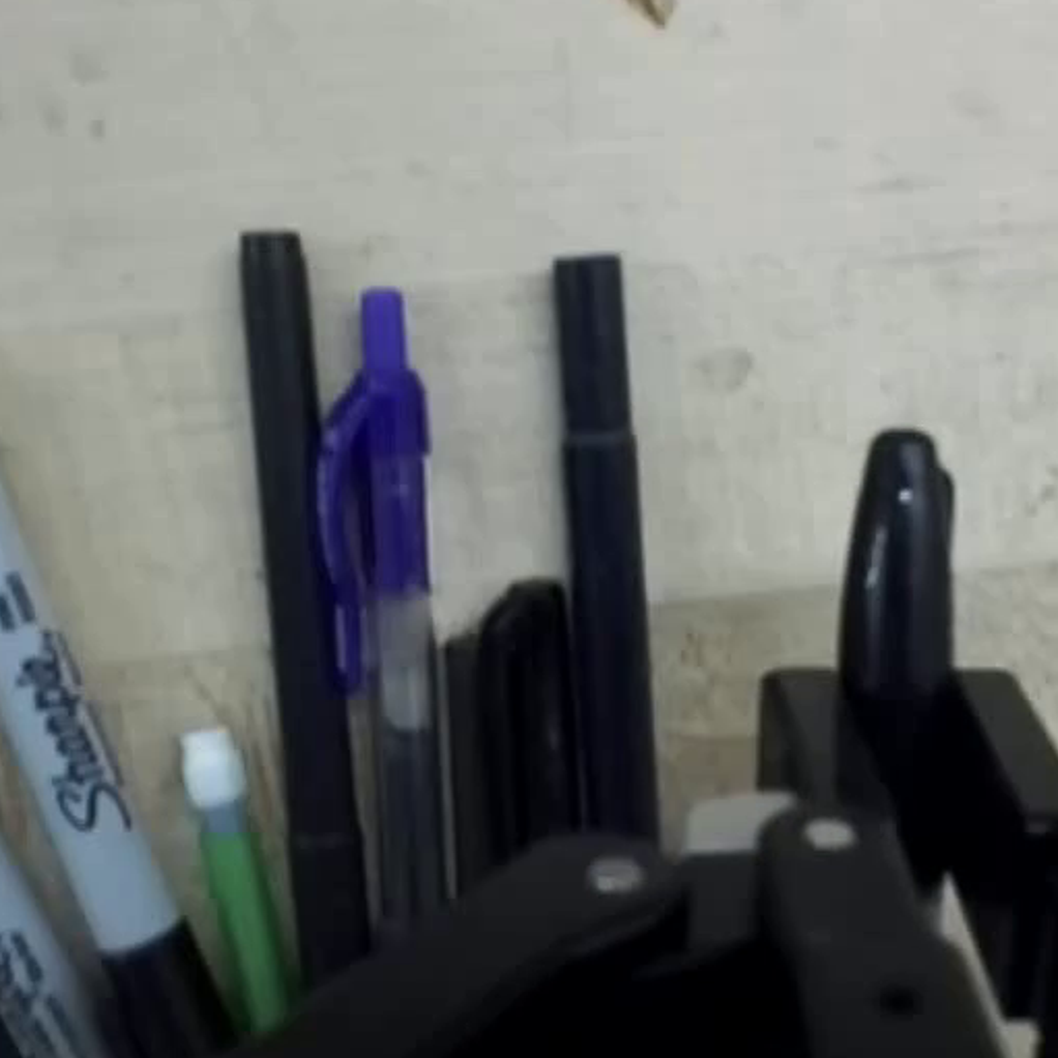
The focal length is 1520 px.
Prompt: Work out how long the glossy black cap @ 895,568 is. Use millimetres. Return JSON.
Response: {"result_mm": 33}

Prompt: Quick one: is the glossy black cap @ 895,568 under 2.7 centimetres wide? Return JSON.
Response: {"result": true}

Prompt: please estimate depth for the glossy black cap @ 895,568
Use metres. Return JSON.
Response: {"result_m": 0.155}

